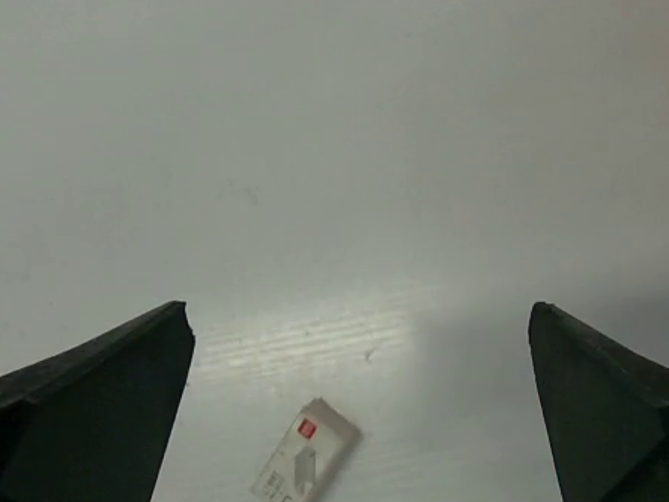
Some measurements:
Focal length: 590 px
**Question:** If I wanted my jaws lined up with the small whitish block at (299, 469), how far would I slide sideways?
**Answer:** left 3.5 centimetres

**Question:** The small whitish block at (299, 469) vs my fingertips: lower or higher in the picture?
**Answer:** lower

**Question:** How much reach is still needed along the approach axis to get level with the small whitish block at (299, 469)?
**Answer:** roughly 2.2 centimetres

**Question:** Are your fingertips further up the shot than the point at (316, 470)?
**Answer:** yes

